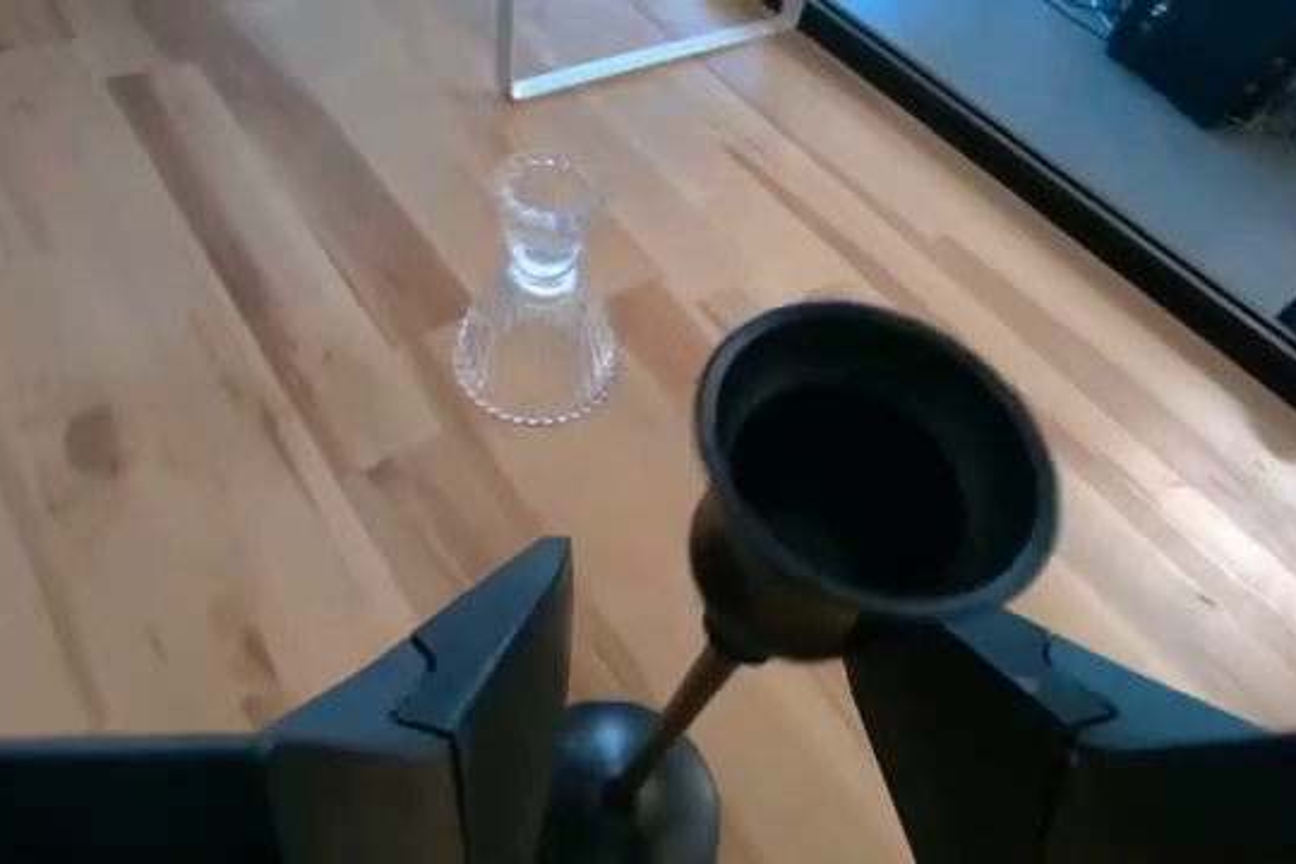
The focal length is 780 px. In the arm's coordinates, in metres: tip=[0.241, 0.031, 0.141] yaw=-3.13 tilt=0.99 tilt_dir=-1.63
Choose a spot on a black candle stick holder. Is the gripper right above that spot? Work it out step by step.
Black candle stick holder: pixel (870, 483)
Going straight down, the gripper lands at: (720, 565)
Offset right in the image ~ 0.012 m
Offset up in the image ~ -0.002 m
Image right, in the arm's axes = (cos(yaw), sin(yaw)) = (cos(-3.13), sin(-3.13)) = (-1.000, -0.012)
Image up, in the arm's axes = (-sin(yaw), cos(yaw)) = (0.012, -1.000)
Move = offset right * image right + offset up * image up = 0.012 * (-1.000, -0.012) + (-0.002) * (0.012, -1.000) = (-0.012, 0.002) m
Target = tip + move = (0.241, 0.031) + (-0.012, 0.002) = (0.229, 0.033) m
Distance to move = sqrt((-0.012)**2 + 0.002**2) = 0.012 m
Lined up (within 0.02 m)? 0.012 < 0.02, so yes
